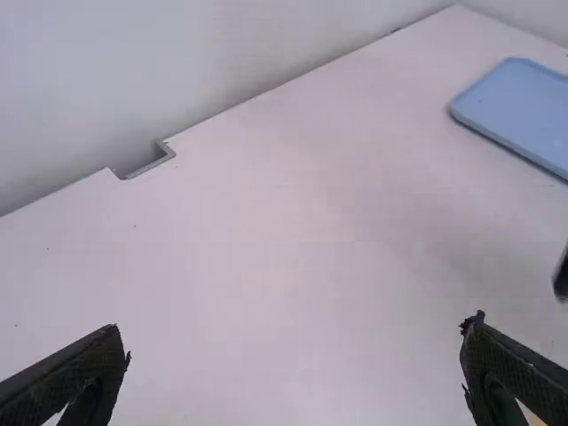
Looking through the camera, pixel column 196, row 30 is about 37.5 cm away.
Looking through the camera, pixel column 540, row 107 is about 53.5 cm away.
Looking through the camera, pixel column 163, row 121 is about 41.5 cm away.
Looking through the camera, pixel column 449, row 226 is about 36.8 cm away.
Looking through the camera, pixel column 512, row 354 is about 7.4 cm away.
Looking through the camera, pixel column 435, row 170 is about 42.1 cm away.
